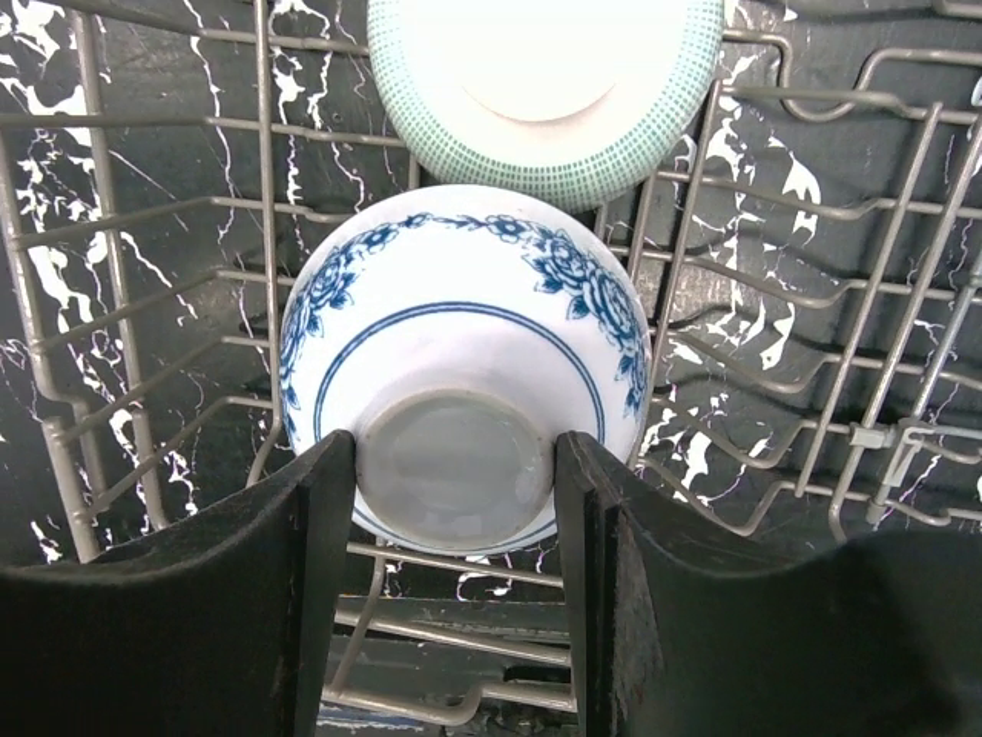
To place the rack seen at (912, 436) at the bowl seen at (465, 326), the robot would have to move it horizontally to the left in the image.
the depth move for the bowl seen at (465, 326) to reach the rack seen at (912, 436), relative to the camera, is farther
